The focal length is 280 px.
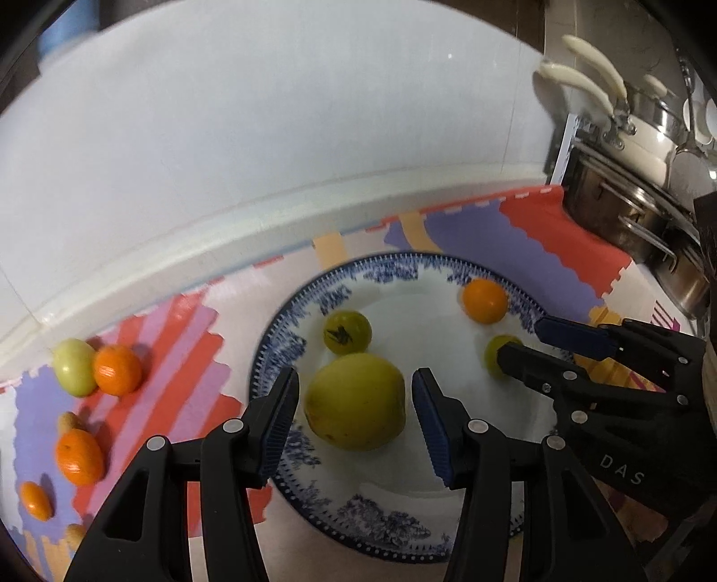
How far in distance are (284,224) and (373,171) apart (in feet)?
0.317

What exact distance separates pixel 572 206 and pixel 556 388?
393 millimetres

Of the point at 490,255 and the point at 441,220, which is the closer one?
the point at 490,255

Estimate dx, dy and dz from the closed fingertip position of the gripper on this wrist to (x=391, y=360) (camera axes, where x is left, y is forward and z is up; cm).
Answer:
(-2.3, 3.9, 0.0)

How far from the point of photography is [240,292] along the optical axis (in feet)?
0.679

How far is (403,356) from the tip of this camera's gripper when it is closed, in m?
0.051

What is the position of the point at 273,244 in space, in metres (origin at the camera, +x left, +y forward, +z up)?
(0.068, 0.218, 0.050)

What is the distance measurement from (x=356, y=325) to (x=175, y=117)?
0.618 feet

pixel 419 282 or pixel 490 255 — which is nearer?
pixel 419 282

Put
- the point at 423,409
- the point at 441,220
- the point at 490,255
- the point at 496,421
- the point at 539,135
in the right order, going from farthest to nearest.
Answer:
the point at 539,135 → the point at 441,220 → the point at 490,255 → the point at 496,421 → the point at 423,409

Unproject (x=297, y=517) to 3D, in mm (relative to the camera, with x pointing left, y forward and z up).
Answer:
(30, 107, -109)

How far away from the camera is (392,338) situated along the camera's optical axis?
18.0 cm

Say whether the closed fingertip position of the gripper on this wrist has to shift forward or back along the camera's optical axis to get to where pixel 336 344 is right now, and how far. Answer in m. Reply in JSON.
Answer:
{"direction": "forward", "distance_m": 0.028}

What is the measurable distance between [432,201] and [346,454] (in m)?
0.248

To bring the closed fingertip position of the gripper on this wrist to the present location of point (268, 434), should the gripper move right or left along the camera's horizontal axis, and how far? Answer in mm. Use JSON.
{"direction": "left", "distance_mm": 26}

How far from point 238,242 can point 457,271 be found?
17.8 cm

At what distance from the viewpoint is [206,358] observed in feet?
0.563

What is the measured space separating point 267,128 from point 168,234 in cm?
11.3

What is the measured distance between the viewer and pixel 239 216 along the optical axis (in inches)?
7.90

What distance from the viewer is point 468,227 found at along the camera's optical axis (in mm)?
267

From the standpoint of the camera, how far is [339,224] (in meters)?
0.237

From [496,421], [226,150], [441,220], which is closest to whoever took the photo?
[496,421]

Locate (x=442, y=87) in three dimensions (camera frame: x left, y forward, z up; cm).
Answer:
(-8.3, 19.2, 20.6)

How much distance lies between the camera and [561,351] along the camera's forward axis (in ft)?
0.492

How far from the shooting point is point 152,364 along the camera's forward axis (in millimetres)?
165

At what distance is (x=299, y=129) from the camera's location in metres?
0.176

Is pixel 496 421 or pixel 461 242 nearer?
pixel 496 421
